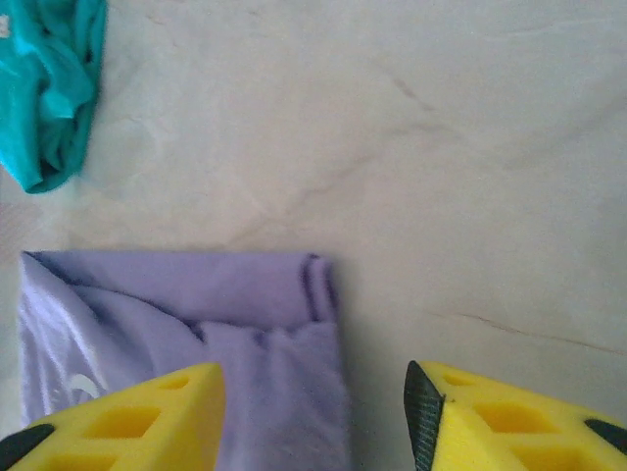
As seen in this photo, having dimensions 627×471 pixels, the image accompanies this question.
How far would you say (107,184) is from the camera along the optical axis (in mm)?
271

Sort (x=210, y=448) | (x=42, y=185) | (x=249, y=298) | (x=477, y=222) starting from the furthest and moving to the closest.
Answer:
(x=42, y=185) → (x=249, y=298) → (x=477, y=222) → (x=210, y=448)

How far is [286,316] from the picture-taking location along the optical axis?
6.23 inches

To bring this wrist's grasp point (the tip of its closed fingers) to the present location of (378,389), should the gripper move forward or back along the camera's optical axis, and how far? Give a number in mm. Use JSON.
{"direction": "forward", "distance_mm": 38}

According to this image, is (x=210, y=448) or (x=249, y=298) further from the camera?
(x=249, y=298)

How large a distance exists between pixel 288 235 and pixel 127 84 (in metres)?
0.18

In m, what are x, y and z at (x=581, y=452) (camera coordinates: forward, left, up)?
(0.056, -0.040, -0.032)

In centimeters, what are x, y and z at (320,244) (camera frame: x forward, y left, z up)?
(14.8, -0.5, -0.3)

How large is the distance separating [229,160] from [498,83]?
119 millimetres

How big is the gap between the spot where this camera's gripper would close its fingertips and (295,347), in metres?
0.06

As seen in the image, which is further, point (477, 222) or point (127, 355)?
point (127, 355)

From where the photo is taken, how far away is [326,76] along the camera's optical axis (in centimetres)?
14.7

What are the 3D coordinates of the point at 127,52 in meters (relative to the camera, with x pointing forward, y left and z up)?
(0.252, 0.120, 0.122)

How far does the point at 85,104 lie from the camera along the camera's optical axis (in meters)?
0.28

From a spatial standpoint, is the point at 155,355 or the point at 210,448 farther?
the point at 155,355

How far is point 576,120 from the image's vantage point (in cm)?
9.6

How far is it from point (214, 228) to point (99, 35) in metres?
0.19

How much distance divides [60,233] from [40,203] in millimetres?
60

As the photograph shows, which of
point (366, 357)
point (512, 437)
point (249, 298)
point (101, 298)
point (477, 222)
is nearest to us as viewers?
point (512, 437)

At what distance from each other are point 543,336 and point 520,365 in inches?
0.40

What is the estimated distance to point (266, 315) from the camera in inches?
6.54

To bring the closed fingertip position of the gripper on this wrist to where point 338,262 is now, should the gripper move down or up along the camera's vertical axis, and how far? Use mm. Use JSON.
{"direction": "up", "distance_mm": 26}

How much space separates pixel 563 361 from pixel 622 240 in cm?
3.3

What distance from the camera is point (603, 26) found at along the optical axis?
0.09 meters

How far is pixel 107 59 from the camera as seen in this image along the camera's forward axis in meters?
0.27

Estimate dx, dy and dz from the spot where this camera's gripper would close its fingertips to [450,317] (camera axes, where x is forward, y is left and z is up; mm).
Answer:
(23, -41, 11)

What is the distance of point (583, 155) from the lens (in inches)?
3.75
